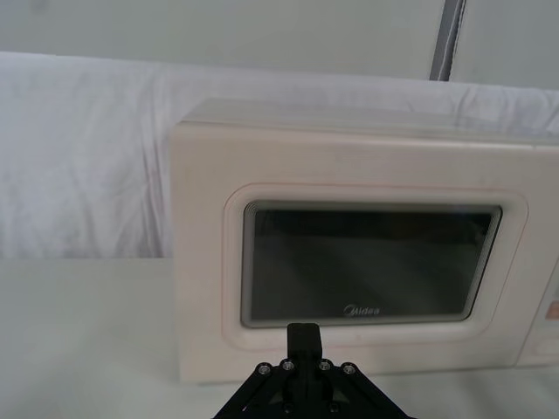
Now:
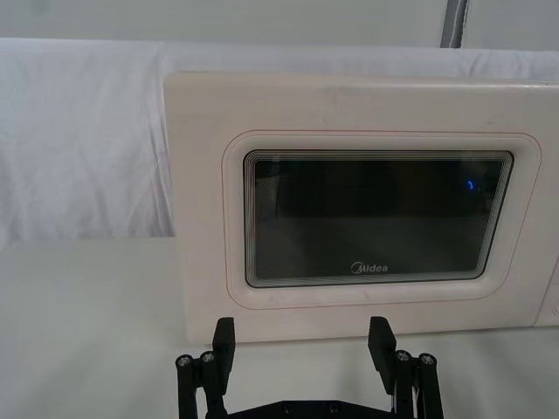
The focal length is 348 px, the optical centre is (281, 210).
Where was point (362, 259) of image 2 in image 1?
[355, 302]
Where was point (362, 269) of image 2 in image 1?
[355, 311]
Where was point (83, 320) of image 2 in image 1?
[70, 351]
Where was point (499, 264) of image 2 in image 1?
[484, 309]
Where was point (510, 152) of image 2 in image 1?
[499, 206]
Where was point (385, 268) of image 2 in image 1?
[377, 311]
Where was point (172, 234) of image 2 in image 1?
[161, 254]
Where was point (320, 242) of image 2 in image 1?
[315, 286]
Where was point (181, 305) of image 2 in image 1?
[171, 335]
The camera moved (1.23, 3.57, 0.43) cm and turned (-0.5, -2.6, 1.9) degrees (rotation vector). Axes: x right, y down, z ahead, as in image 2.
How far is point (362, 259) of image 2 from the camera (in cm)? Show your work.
Same point in image 1: (355, 302)
Lens distortion: small
Without the rotation = (355, 302) rotated by (0.5, 2.6, -1.9) degrees = (374, 297)
Parallax in y = 297 - 259 = 38 px
Pixels from centre = 297 - 210 = 87 px
Depth = (focal length * move down - pixels from centre * move ahead) / parallax = (348 * 3.57 - 87 * 0.43) / 38 = (1242.36 - 37.41) / 38 = 1204.95 / 38 = 31.7 cm
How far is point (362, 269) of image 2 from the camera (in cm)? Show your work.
Same point in image 1: (355, 311)
Lens distortion: small
Without the rotation = (355, 311) rotated by (0.5, 2.6, -1.9) degrees = (375, 306)
Parallax in y = 306 - 269 = 37 px
Pixels from centre = 306 - 210 = 96 px
Depth = (focal length * move down - pixels from centre * move ahead) / parallax = (348 * 3.57 - 96 * 0.43) / 37 = (1242.36 - 41.28) / 37 = 1201.08 / 37 = 32.5 cm
